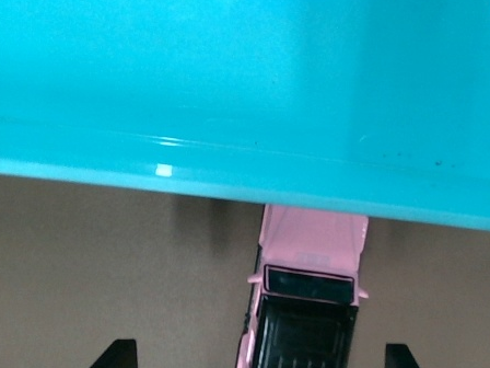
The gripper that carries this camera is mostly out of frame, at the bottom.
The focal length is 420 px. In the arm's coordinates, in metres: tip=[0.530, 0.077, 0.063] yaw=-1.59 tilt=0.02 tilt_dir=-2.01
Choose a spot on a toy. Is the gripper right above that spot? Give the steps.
Toy: at (301, 359)
Going straight down, the gripper lands at: (265, 338)
Offset right in the picture ~ 0.015 m
Offset up in the picture ~ -0.011 m
Picture right, in the arm's axes = (cos(yaw), sin(yaw)) = (cos(-1.59), sin(-1.59)) = (-0.019, -1.000)
Picture up, in the arm's axes = (-sin(yaw), cos(yaw)) = (1.000, -0.019)
Move = offset right * picture right + offset up * picture up = 0.015 * (-0.019, -1.000) + (-0.011) * (1.000, -0.019) = (-0.011, -0.015) m
Target = tip + move = (0.530, 0.077) + (-0.011, -0.015) = (0.519, 0.062) m
Length of the move = sqrt((-0.011)**2 + (-0.015)**2) = 0.019 m
Lined up (within 0.02 m)? 0.019 < 0.02, so yes
